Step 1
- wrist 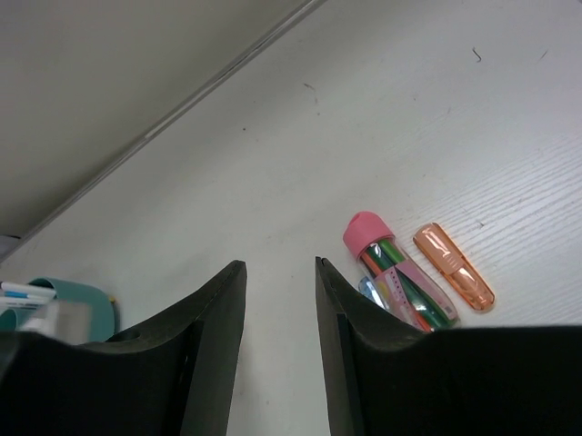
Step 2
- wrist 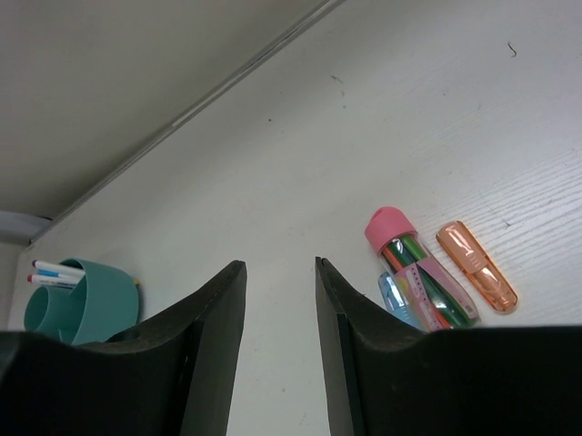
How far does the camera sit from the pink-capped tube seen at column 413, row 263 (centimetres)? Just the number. 29.8
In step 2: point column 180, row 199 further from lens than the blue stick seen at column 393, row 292 yes
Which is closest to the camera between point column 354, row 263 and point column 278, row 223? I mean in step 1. point column 354, row 263
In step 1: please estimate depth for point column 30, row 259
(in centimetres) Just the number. 71.3
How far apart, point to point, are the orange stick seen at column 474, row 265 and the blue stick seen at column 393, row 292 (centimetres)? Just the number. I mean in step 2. 7.3
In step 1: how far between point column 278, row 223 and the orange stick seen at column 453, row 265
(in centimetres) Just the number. 19.8
